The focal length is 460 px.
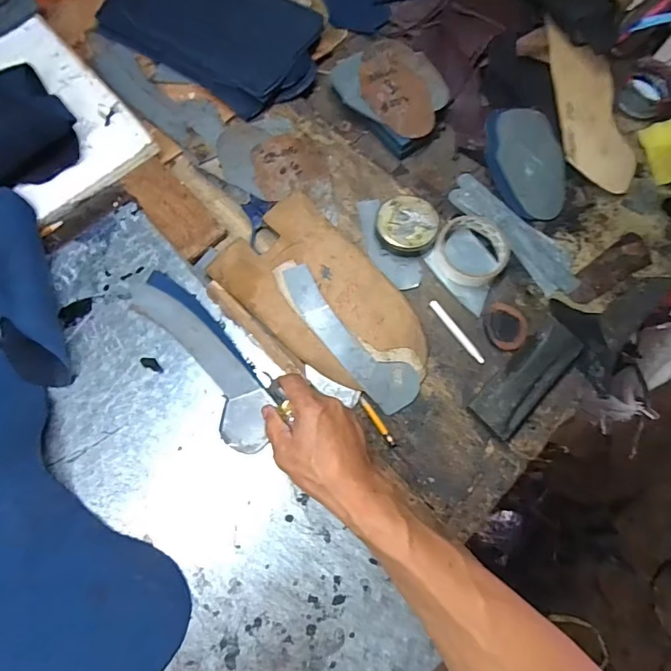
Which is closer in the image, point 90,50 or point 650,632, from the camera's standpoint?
point 90,50

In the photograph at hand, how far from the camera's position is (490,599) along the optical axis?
338 mm

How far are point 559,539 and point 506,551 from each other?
0.557 feet

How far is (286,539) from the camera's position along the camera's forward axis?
452 millimetres

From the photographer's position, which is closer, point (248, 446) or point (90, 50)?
point (248, 446)

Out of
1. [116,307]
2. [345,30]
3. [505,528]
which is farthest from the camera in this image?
[505,528]

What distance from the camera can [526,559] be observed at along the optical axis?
4.198 ft

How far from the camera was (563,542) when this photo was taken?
130.5 centimetres

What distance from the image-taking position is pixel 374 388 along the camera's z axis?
1.693 ft

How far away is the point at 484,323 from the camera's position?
0.54 m

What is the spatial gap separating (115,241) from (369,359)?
1.070 feet

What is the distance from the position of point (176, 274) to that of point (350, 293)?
0.20 metres

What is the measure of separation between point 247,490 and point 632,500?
4.299 feet

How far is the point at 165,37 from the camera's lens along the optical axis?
2.010 ft

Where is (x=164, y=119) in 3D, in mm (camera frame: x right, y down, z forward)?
(-227, -287, 605)

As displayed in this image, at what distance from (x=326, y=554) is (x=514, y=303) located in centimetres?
35.1

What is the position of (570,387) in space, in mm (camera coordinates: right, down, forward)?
(268, 59, 533)

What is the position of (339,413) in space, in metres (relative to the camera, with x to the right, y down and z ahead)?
(0.004, 0.070, 0.421)

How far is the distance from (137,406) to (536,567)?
4.000ft

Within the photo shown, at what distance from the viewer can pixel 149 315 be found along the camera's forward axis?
51.4 cm

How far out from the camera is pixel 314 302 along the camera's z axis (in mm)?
540

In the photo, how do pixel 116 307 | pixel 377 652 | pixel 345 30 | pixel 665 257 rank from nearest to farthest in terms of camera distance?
1. pixel 377 652
2. pixel 116 307
3. pixel 665 257
4. pixel 345 30

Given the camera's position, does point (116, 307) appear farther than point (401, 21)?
No
